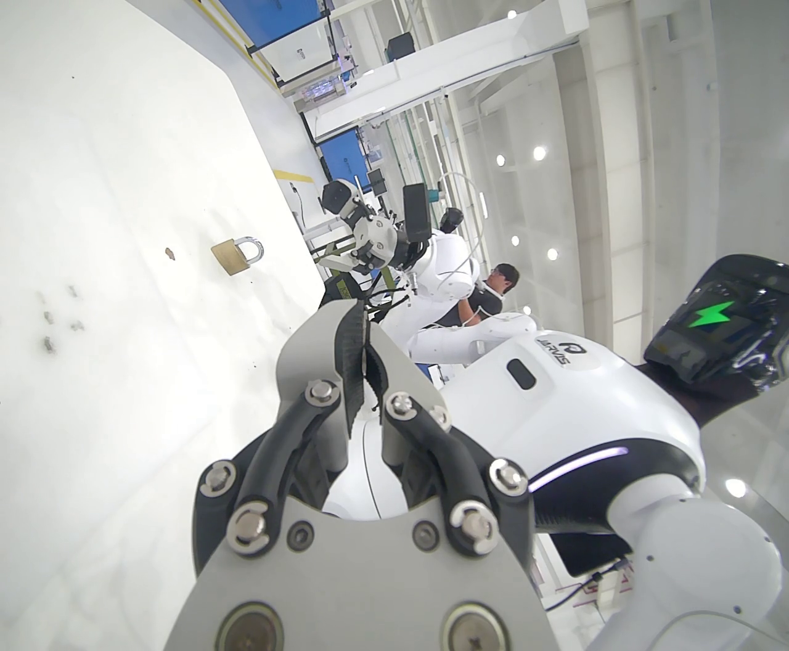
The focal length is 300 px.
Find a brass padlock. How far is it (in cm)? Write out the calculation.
Location: (228, 254)
Opposite edges: (233, 240), (245, 269)
Size in pixels = √((245 - 233)² + (269 - 240)²) = 31 px
Actual size ≈ 4.1 cm
Distance from the camera = focal length × actual size / size in pixels = 300 × 4.1 / 31 = 39.7 cm
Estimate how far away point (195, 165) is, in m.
0.418
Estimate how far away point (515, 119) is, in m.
4.227
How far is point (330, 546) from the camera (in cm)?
5.7
